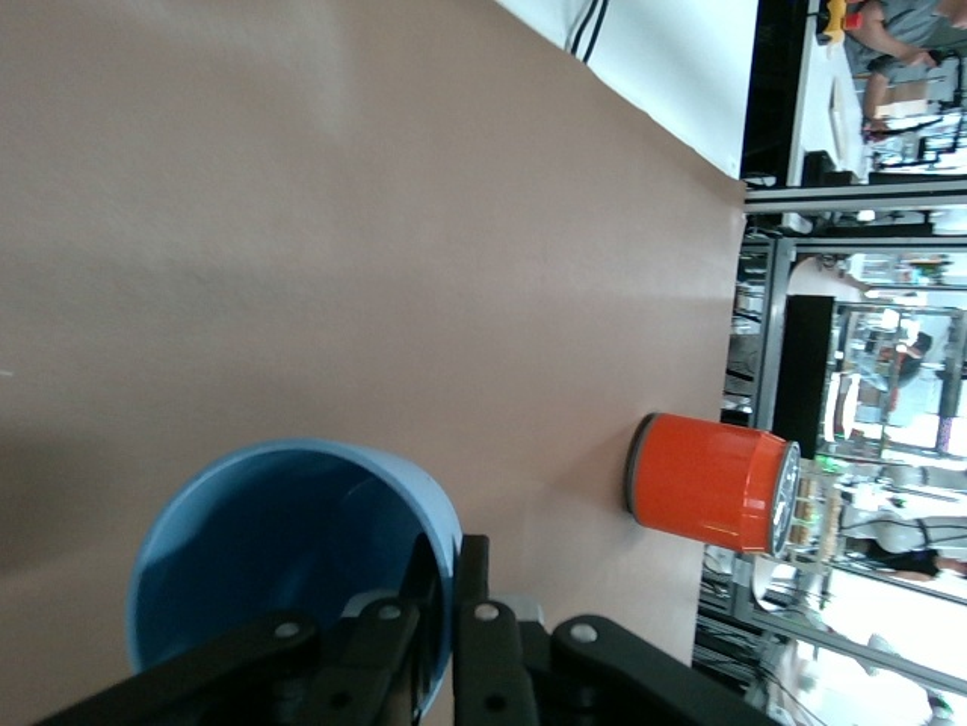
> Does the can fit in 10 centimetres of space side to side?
no
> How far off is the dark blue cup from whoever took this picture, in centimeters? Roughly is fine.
20
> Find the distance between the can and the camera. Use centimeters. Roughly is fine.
80
